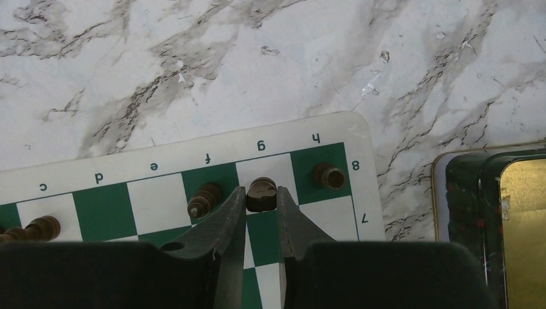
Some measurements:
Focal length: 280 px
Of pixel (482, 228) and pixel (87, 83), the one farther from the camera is pixel (87, 83).
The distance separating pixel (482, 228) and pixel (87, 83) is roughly 0.256 m.
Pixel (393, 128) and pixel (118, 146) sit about 0.188 m from each other.
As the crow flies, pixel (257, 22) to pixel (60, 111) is 0.143 m.
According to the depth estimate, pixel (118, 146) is 0.186 m from the camera.
